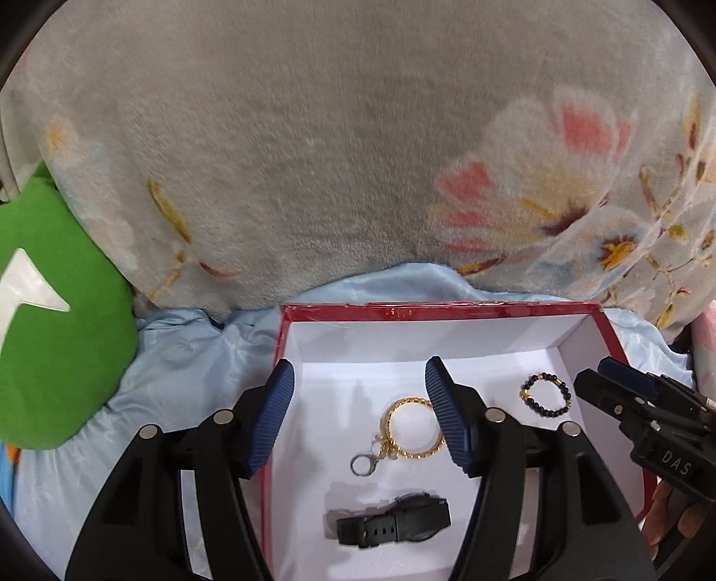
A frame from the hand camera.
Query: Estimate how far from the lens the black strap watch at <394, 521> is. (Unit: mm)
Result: Maybe 149 mm.
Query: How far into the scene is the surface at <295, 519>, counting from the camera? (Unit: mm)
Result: I'd estimate 166 mm.
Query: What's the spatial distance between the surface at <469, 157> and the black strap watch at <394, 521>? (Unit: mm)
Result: They're about 268 mm apart.
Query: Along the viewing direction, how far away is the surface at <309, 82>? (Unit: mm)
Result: Looks like 125 mm.
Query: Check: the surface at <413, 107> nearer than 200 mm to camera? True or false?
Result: True
